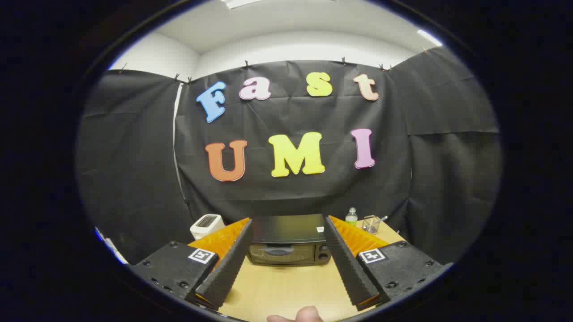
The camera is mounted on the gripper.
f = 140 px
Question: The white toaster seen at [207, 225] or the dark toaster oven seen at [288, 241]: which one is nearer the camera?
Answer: Closer: the dark toaster oven

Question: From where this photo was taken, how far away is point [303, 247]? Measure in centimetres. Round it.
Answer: Estimated at 44 cm.

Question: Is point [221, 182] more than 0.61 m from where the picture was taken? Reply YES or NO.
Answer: YES.

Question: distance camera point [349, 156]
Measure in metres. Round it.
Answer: That's 0.92 m.

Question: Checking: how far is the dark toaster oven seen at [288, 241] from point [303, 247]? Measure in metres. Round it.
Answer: My estimate is 0.06 m.

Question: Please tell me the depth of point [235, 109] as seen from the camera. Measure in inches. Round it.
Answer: Estimated at 36 in.

